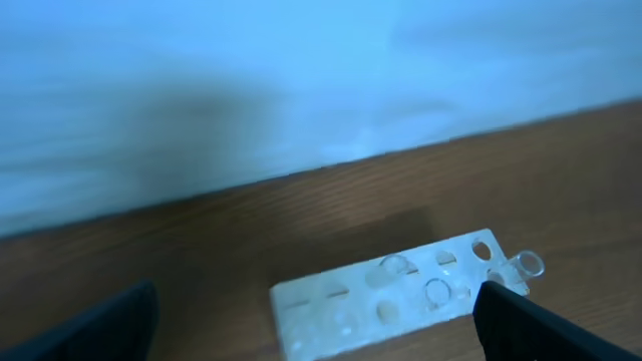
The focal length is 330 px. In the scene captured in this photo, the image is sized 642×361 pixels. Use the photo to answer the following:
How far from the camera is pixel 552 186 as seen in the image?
387 millimetres

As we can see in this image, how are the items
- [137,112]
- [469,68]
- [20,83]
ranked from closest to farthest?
[20,83] → [137,112] → [469,68]

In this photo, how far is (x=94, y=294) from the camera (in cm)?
31.4

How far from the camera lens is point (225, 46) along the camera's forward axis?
9.07 inches

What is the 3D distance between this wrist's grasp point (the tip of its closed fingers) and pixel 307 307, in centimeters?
13.9

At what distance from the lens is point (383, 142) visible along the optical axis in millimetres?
386

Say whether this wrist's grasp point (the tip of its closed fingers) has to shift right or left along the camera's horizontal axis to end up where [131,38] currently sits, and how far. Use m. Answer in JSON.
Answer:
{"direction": "left", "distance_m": 0.117}

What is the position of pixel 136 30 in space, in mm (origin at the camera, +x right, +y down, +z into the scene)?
(-112, -95, 203)

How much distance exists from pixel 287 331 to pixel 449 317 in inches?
4.54

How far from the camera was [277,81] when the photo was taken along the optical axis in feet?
0.882

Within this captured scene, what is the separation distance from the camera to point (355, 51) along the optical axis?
0.870ft

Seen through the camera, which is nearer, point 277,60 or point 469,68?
point 277,60

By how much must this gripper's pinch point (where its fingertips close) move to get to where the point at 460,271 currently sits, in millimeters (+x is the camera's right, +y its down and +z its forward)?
(109, 31, 145)

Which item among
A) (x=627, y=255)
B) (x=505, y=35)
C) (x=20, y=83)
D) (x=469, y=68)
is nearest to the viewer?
(x=20, y=83)

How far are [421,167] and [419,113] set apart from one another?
71 mm

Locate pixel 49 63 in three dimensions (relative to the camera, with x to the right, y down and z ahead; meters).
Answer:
(-0.168, -0.075, 0.205)

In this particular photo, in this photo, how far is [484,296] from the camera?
8.9cm

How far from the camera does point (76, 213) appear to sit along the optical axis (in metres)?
0.342

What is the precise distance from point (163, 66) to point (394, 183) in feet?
0.880

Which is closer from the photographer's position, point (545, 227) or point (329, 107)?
point (329, 107)

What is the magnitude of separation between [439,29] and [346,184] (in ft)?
0.603

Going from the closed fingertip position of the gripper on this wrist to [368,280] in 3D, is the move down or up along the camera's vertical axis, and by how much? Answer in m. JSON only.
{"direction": "down", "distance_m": 0.036}

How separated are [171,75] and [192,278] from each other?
0.196m

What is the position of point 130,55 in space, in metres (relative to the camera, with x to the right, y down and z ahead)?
(-0.123, -0.084, 0.216)

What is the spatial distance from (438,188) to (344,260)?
0.145 m

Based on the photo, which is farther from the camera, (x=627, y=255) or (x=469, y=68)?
(x=627, y=255)

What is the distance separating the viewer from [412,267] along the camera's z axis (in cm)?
24.0
